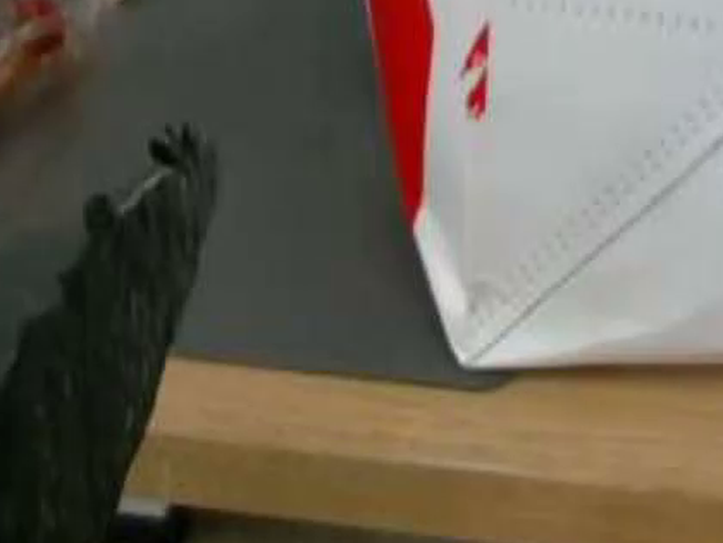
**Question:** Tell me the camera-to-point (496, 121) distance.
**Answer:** 0.254 m

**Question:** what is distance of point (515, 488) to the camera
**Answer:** 0.258 m

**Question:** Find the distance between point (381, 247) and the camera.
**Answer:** 0.342 m

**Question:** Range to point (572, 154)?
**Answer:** 0.252 m

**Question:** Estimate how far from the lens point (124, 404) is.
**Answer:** 0.101 m

